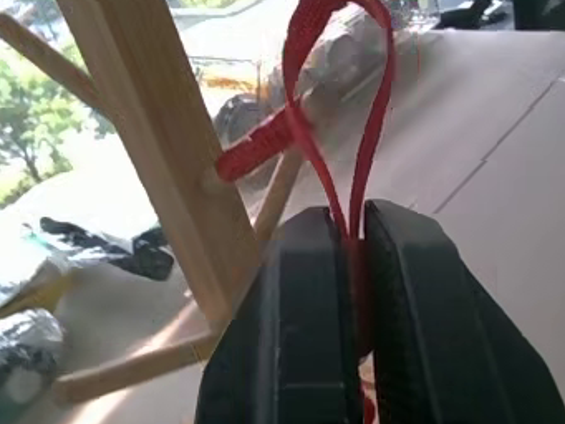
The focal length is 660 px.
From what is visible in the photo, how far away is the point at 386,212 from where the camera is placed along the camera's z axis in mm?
92

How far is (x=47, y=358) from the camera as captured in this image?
0.417 metres

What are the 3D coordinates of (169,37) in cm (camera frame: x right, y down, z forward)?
(-3.7, -5.6, 20.9)

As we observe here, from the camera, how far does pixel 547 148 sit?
1.475ft

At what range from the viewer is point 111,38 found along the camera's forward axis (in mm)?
197

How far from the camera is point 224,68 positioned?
1.925 ft

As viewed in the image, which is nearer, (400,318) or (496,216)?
(400,318)

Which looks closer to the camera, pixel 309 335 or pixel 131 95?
pixel 309 335

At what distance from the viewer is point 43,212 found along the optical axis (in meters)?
0.536

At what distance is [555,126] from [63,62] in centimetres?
36.5

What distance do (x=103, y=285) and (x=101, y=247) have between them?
3.0 cm

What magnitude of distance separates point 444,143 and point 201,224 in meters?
0.309

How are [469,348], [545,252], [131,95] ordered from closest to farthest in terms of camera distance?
[469,348] → [131,95] → [545,252]

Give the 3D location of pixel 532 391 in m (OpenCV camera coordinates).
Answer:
(0.025, 0.018, 0.065)

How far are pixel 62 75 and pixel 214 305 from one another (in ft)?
0.330

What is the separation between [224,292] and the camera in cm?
23.9

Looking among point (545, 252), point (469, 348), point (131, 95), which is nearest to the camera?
point (469, 348)

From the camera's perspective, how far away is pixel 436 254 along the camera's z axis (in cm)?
8.0

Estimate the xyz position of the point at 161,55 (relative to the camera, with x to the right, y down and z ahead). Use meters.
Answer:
(-0.039, -0.050, 0.208)

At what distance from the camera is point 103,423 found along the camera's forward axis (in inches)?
14.41

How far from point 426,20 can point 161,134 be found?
515 millimetres

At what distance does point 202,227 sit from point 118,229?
285mm

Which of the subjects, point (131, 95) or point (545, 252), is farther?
point (545, 252)
